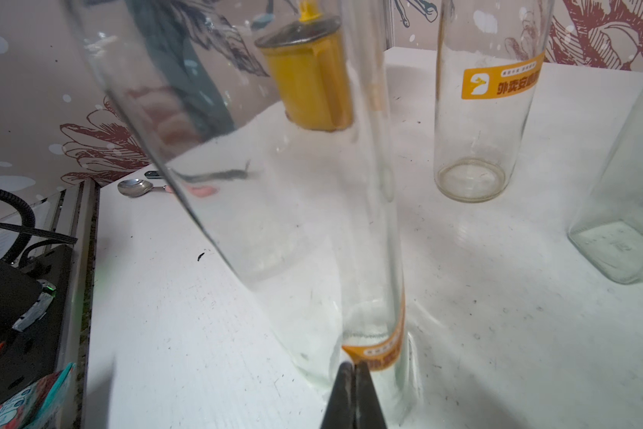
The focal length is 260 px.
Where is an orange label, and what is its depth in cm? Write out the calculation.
Position in the image: (504, 80)
Edge pixels: (462, 88), (539, 71)
Size in the image = sqrt((539 - 462)^2 + (88 - 71)^2) = 79 px
Actual size: about 5.3 cm
Distance from the camera = focal length * actual size / size in the image = 260 * 5.3 / 79 = 17.4 cm
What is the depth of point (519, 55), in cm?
16.9
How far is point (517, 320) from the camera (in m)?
0.179
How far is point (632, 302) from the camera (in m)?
0.173
